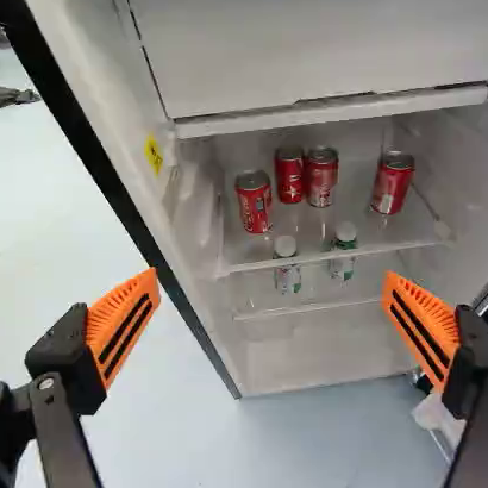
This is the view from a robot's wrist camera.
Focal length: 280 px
Which way does the yellow warning label near (152, 155) travel if it's shoved outward, away from the photo's middle, right or left?
Options: left | right
left
To list the yellow warning label near (152, 155) after the Coca-Cola can near (323, 161) when naming things across the image from one edge to the other, which edge, right or left, do you begin at?
Options: left | right
right
If the camera's near clipping plane were pushed steadily outward, which of the Coca-Cola can near (323, 161) or the yellow warning label near (152, 155) would get clipped first?
Options: the Coca-Cola can | the yellow warning label
the yellow warning label
If the camera may only move in a straight line, which of the yellow warning label near (152, 155) or the slim red can near (288, 160) is the shorter trip to bump?
Options: the slim red can | the yellow warning label
the yellow warning label
To keep the fridge near (475, 52) in the shot while discarding one half, right or left, which half goes?
Options: left | right
left
